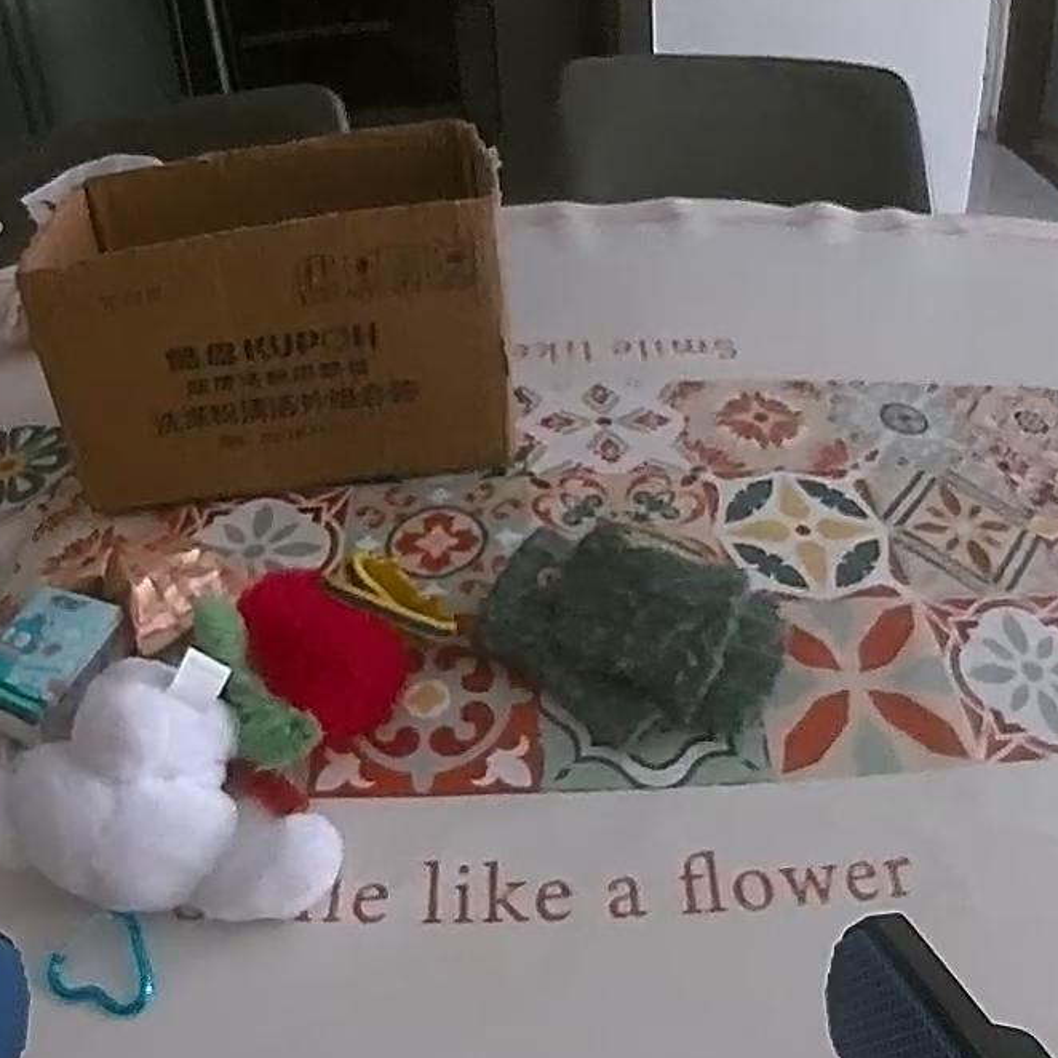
Which would be easier to squeeze onto a nearly full shelf, the red fuzzy toy located at [325, 657] or the cardboard box located at [253, 318]?
the red fuzzy toy
If you stuck a marker halfway between the red fuzzy toy located at [325, 657] and the white plush located at [120, 815], which side of the marker would the white plush located at [120, 815] be on, left or right?
left
Should a claim that the cardboard box located at [253, 318] takes up more space than the red fuzzy toy located at [325, 657] be corrected?
no
Is the x-value of the red fuzzy toy located at [325, 657] larger than that of the white plush located at [120, 815] in the image?
yes
